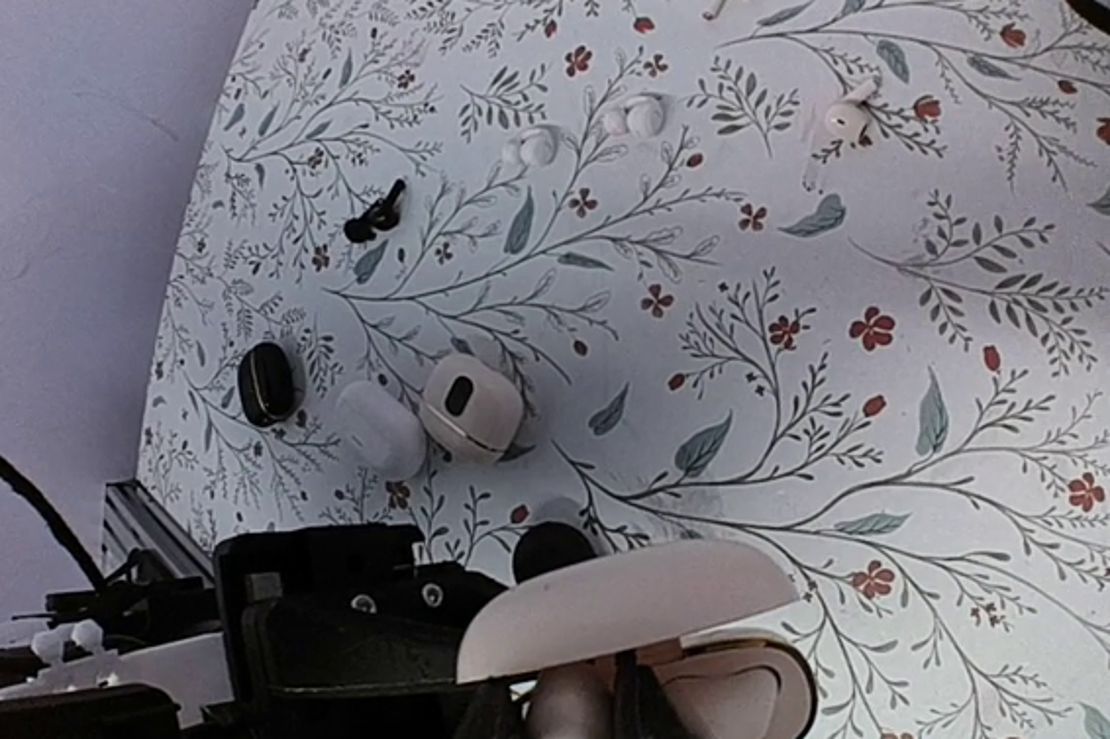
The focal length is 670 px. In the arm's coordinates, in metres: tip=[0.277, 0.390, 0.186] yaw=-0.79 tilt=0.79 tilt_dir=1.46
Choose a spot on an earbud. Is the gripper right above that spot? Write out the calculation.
Earbud: pixel (571, 708)
Where the gripper would land: (568, 695)
Gap right in the picture ~ 0.005 m
Gap up in the picture ~ 0.002 m
Picture right, in the arm's axes = (cos(yaw), sin(yaw)) = (cos(-0.79), sin(-0.79)) = (0.704, -0.710)
Picture up, in the arm's axes = (-sin(yaw), cos(yaw)) = (0.710, 0.704)
Move = gap right * picture right + gap up * picture up = 0.005 * (0.704, -0.710) + 0.002 * (0.710, 0.704) = (0.005, -0.002) m
Target = tip + move = (0.277, 0.390) + (0.005, -0.002) = (0.282, 0.388) m
Length of the move = sqrt(0.005**2 + (-0.002)**2) = 0.005 m
Lined up (within 0.02 m)? 0.005 < 0.02, so yes
